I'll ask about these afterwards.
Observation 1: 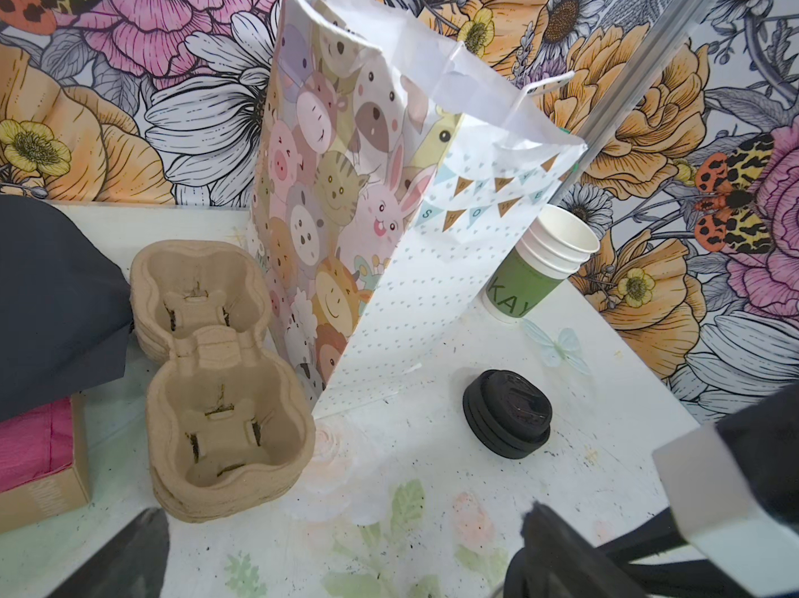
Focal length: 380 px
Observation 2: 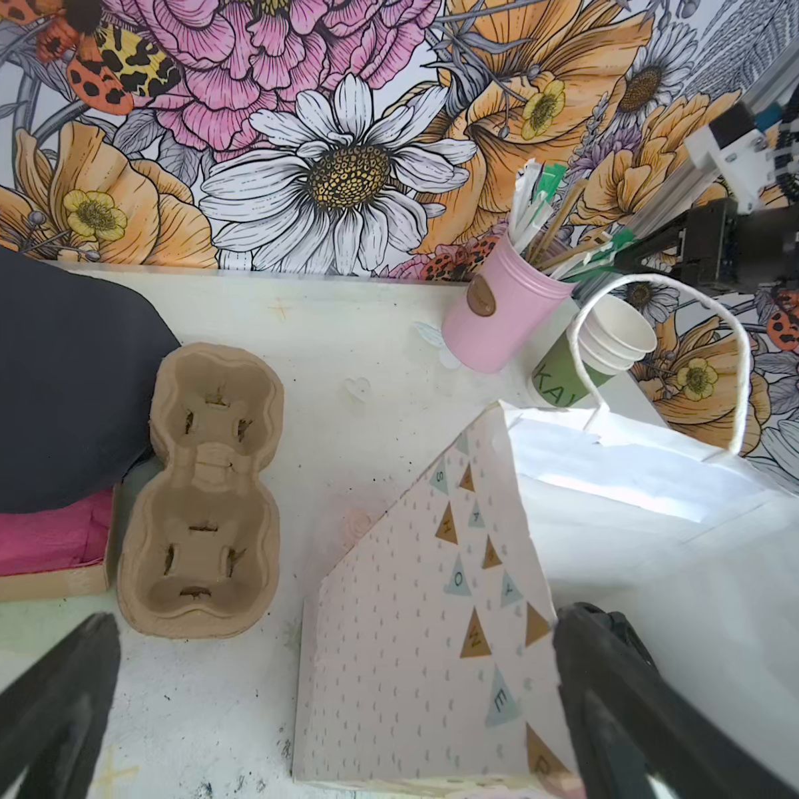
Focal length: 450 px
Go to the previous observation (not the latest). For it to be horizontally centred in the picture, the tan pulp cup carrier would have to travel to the right.
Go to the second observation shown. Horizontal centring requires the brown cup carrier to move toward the right.
